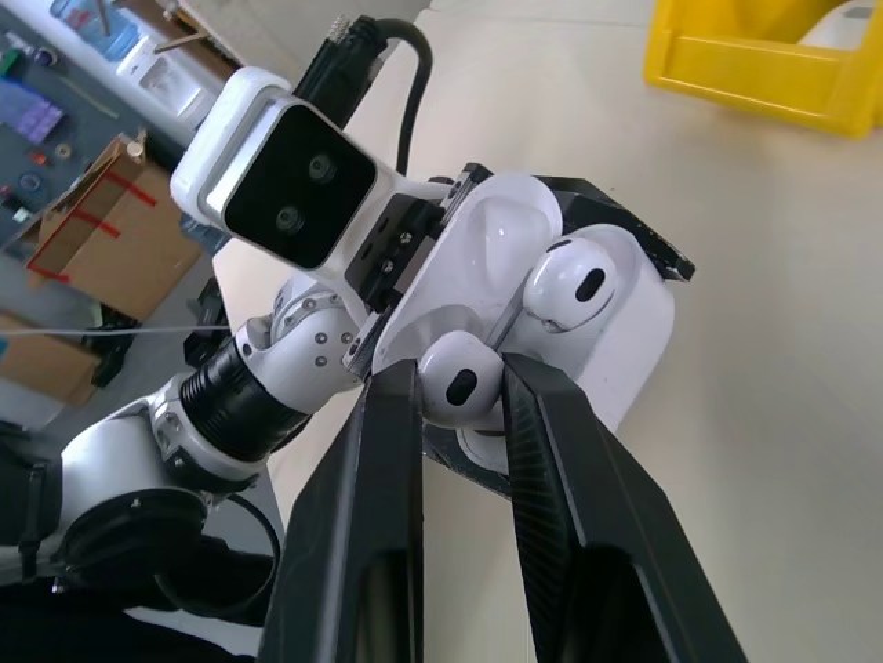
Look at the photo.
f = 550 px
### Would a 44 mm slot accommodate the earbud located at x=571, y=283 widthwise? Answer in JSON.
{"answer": true}

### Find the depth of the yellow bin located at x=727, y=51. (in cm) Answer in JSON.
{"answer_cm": 24.1}

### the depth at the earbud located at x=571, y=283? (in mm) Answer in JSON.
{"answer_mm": 111}

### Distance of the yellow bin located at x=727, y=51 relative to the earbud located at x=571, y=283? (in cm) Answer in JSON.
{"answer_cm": 20.2}

